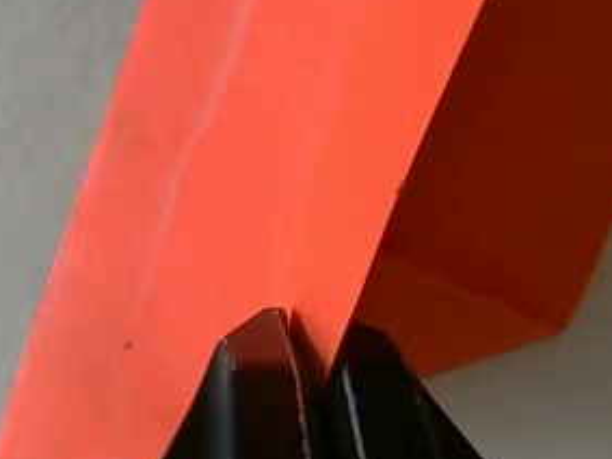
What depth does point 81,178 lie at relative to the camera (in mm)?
144

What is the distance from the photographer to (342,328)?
8.2cm

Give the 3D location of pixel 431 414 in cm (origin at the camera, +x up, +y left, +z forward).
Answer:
(-1.6, -1.1, 7.4)

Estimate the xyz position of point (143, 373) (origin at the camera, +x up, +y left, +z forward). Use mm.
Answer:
(-20, 23, 119)

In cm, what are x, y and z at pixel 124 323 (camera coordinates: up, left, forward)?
(-1.4, 2.8, 12.7)

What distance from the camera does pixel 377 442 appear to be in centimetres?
7.0

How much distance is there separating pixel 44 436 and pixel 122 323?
23mm

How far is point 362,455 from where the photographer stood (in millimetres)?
69

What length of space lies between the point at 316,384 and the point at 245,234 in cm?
3.7

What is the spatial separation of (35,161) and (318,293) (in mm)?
80

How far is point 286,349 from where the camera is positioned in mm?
78

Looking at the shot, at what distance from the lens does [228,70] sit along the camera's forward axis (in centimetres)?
13.2

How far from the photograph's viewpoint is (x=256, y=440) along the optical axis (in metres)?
0.069

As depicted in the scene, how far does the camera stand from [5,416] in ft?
0.436

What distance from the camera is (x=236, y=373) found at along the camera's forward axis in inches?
2.94

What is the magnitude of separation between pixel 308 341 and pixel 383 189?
0.016 meters
